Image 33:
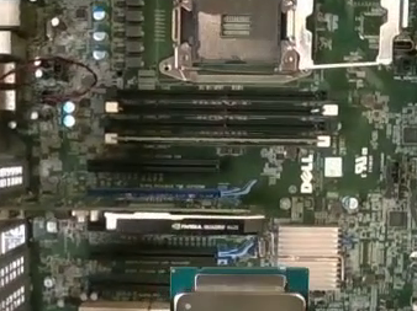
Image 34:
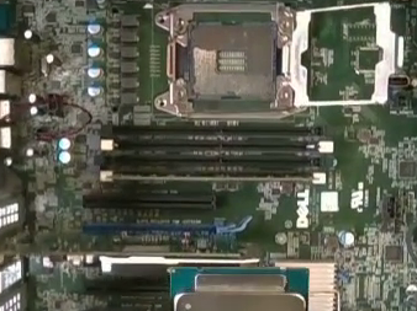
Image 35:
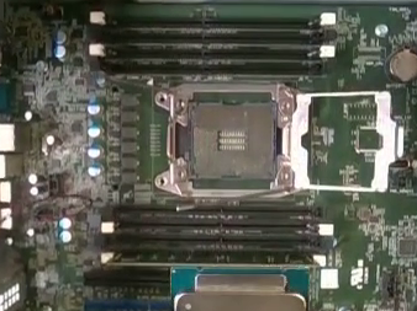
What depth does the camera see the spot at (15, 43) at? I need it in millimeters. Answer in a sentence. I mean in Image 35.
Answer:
The depth of the spot at (15, 43) is 331 mm.
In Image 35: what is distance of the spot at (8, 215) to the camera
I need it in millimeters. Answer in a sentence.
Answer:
The distance from the camera to the spot at (8, 215) is 319 mm.
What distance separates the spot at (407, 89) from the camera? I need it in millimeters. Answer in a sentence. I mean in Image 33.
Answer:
Judging by eye, the spot at (407, 89) is 338 mm from the camera.
